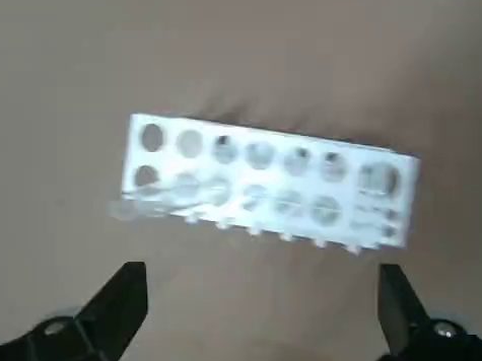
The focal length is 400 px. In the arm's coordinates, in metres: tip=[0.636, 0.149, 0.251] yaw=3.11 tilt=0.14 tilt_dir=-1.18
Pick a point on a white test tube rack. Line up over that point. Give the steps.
White test tube rack: pixel (269, 182)
Going straight down, the gripper lands at: (289, 206)
Error right in the picture ≈ -0.016 m
Error up in the picture ≈ 0.020 m
Picture right, in the arm's axes = (cos(yaw), sin(yaw)) = (cos(3.11), sin(3.11)) = (-1.000, 0.032)
Picture up, in the arm's axes = (-sin(yaw), cos(yaw)) = (-0.032, -1.000)
Move = error right × picture right + error up × picture up = -0.016 × (-1.000, 0.032) + 0.020 × (-0.032, -1.000) = (0.015, -0.021) m
Goal = tip + move = (0.636, 0.149) + (0.015, -0.021) = (0.651, 0.128) m
Length of the move = √(0.015² + (-0.021)²) = 0.026 m
Already lined up (within 0.02 m)? 0.026 ≥ 0.02, so no
